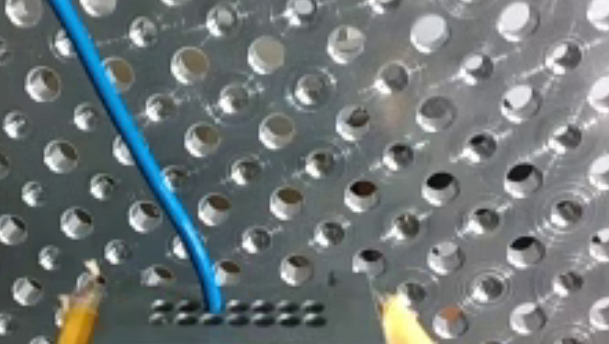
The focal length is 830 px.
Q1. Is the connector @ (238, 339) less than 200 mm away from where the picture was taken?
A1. Yes.

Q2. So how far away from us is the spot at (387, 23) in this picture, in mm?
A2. 207 mm.

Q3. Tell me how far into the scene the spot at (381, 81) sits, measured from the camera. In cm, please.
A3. 21 cm.

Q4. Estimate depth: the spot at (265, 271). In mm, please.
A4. 231 mm.

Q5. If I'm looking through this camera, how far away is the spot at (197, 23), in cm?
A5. 21 cm.

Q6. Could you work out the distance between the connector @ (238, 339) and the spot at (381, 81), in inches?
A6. 4 in.

